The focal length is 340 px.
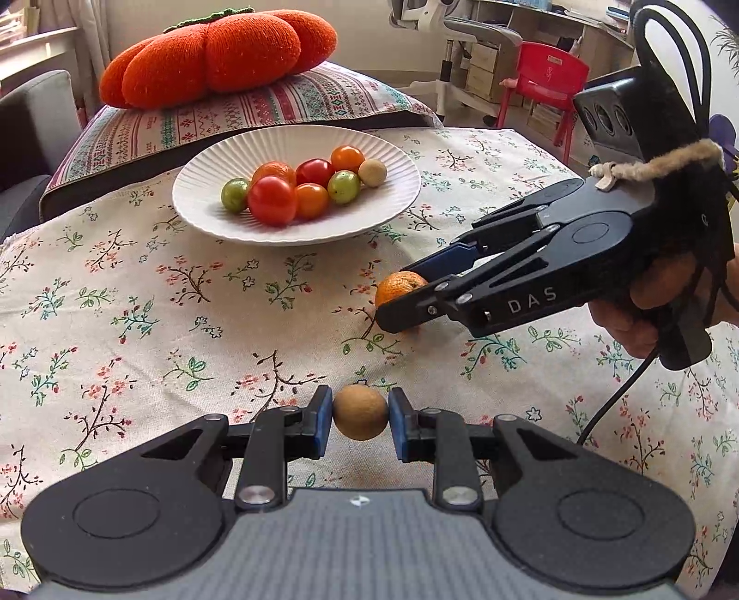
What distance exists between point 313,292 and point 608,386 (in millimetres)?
225

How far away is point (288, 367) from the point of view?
7.88 inches

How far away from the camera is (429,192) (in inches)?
13.39

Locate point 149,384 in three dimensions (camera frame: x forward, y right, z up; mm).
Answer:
(183, -130, -43)

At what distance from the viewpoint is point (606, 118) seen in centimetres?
11.3

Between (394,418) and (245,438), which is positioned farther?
(394,418)

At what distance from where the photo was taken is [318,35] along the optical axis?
349 mm

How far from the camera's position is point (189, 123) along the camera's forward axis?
33.5 centimetres

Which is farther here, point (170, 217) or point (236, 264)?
point (170, 217)

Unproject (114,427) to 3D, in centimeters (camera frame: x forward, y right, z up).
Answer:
(16.2, -14.8, -6.8)

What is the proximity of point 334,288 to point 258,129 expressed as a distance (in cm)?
25.4

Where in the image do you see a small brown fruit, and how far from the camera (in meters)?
[360,419], 0.140 meters

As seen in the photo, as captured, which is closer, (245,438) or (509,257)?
(245,438)

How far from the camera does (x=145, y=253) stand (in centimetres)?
25.3

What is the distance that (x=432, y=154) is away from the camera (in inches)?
15.91

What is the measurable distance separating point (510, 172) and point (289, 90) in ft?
1.036

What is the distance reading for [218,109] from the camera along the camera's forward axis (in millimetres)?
353

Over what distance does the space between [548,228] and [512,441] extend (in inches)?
4.42
